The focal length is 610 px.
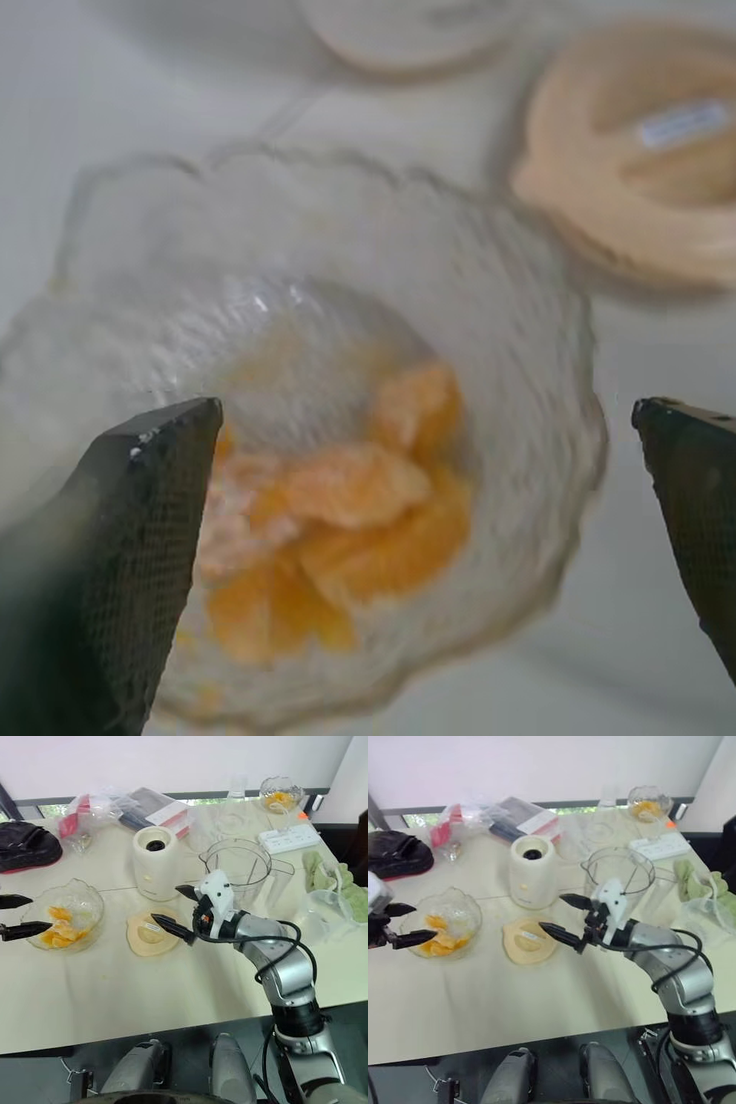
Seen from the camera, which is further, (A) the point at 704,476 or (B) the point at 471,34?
(B) the point at 471,34

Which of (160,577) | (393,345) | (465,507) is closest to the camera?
(160,577)

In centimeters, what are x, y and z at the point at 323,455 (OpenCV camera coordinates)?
(-1.5, 3.1, 21.3)

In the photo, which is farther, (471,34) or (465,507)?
(471,34)

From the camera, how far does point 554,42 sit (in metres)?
0.313

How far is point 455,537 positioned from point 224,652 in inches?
3.21

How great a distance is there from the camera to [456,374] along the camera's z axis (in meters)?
0.250

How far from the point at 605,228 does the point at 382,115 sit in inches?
5.04

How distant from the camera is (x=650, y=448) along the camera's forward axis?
9.5 centimetres

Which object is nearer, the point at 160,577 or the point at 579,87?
the point at 160,577

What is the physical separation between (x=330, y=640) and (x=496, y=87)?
265 millimetres

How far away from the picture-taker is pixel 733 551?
73 millimetres

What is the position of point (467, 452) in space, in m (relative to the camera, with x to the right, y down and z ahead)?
(0.039, 0.034, 0.237)

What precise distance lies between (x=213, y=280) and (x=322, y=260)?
5.1 cm

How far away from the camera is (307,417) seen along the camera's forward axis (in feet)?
0.784

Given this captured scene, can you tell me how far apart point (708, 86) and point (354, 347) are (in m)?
0.202

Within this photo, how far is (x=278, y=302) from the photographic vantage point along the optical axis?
0.820 ft

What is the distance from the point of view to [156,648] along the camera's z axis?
0.073m

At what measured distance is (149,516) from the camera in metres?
0.070

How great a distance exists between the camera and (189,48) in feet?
1.071

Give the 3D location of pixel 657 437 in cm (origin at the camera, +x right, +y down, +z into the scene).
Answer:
(4.5, 1.1, 9.3)

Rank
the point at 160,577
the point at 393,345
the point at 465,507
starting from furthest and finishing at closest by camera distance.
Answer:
the point at 393,345, the point at 465,507, the point at 160,577

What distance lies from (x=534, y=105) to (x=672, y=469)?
8.90 inches
